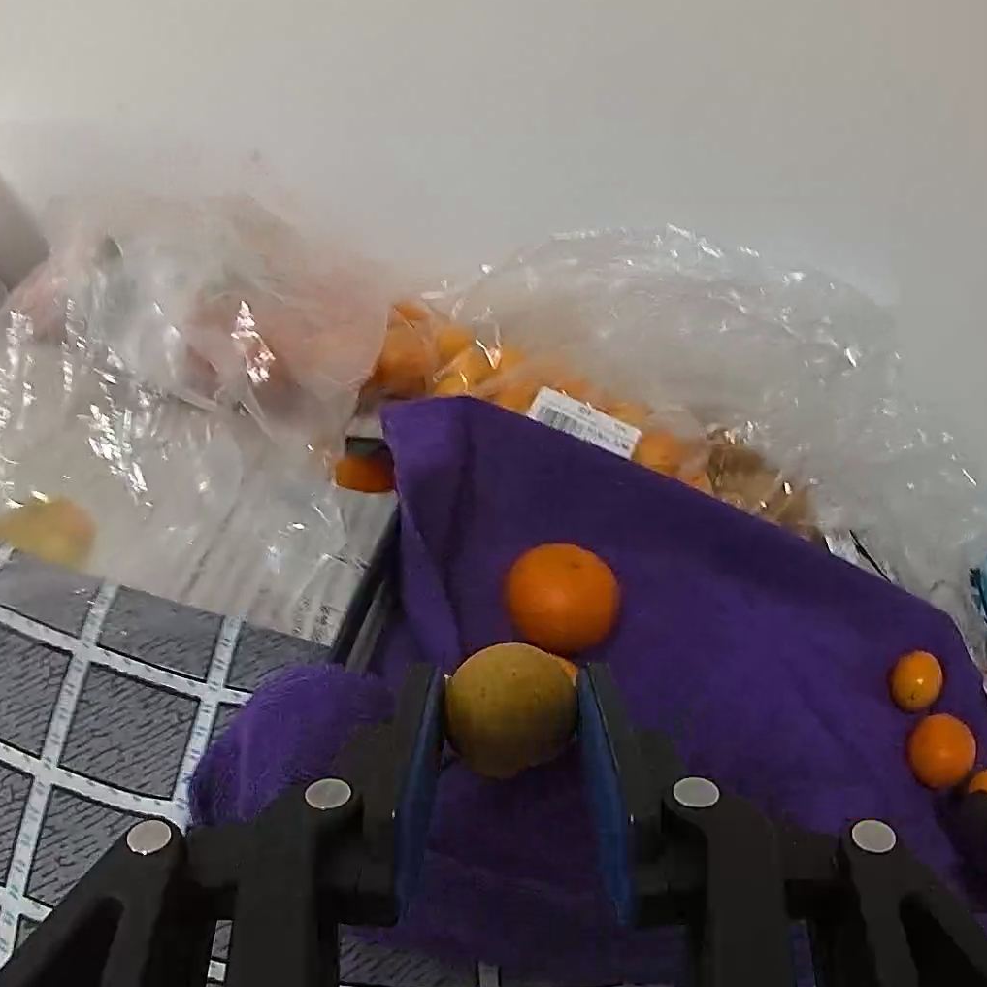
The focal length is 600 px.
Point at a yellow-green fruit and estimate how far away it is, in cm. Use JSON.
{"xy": [511, 707], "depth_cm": 10.6}
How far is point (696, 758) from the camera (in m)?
0.20
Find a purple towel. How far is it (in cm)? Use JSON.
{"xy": [723, 632], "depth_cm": 25.8}
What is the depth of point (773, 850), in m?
0.06
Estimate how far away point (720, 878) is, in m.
0.06
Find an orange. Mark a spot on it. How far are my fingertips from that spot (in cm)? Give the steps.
Where the fingertips would meet: pixel (508, 683), depth ≈ 13.1 cm
Orange: pixel (563, 598), depth ≈ 20.1 cm
Forward = object depth − fingertip depth = 20.1 − 13.1 = 7.0 cm
Right of the fingertips ≈ 1.9 cm
Down from the fingertips ≈ -1.1 cm
Straight-line distance = √(forward² + right² + down²) = √(7.0² + 1.9² + (-1.1)²) = 7.3 cm
